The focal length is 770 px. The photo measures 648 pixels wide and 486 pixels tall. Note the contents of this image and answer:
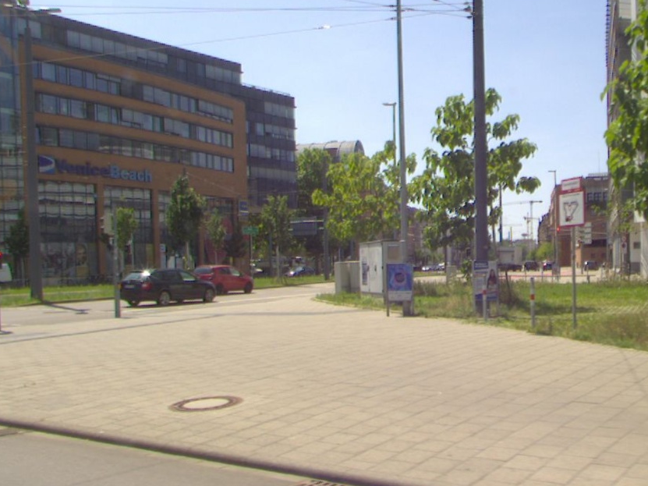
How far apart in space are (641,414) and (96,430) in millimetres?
5186

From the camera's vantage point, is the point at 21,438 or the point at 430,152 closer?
the point at 21,438

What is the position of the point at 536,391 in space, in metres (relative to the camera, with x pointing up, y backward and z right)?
(-1.57, -8.08, 2.32)

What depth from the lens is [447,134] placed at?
2093 centimetres

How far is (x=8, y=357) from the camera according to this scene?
13.9 m

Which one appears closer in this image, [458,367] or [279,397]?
[279,397]

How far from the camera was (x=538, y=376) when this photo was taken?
8.93m

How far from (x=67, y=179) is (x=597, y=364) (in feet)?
267

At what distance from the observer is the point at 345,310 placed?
21.5 metres

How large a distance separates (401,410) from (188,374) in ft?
13.1

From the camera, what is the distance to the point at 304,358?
37.8 feet

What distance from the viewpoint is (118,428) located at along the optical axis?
769 cm

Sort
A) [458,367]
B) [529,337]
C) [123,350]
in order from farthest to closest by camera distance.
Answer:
[123,350] → [529,337] → [458,367]

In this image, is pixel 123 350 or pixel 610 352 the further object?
pixel 123 350

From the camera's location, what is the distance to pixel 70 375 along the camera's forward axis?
1121 centimetres

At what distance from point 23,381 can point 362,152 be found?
21899 mm

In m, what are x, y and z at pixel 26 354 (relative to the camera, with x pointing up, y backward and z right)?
(-1.88, -14.15, -5.08)

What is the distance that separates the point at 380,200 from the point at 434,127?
8351 millimetres

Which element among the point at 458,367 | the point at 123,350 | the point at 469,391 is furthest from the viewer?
the point at 123,350

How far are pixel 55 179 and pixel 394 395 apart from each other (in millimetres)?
80984

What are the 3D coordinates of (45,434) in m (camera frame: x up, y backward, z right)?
(-1.82, -7.91, -2.68)

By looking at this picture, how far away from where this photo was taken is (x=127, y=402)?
8.95 m

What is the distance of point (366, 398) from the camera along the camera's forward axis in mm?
8265
